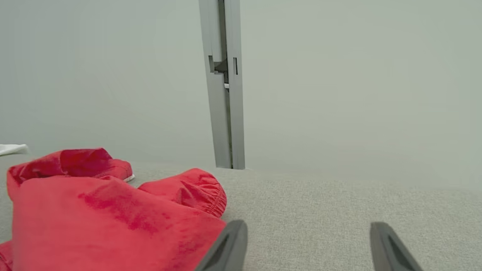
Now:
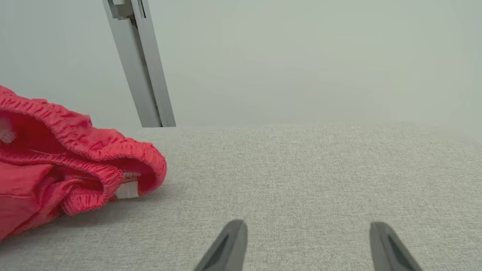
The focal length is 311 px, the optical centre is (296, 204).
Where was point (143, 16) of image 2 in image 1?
[235, 73]
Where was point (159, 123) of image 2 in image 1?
[230, 163]
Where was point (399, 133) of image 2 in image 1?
[459, 201]
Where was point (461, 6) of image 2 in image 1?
out of view
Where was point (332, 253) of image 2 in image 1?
out of view
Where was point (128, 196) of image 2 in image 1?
hidden
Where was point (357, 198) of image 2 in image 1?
[424, 259]
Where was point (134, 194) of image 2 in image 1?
hidden
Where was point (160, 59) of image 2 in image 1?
[242, 110]
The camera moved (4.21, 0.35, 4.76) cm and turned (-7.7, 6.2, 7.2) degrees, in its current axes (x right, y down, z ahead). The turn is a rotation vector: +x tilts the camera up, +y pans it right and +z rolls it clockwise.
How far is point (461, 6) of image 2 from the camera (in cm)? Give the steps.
Same point in image 1: out of view, so can't triangulate
Depth by eye: about 62.1 cm
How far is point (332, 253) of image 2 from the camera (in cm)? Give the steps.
Same point in image 1: out of view, so can't triangulate
Depth by eye: about 22.8 cm
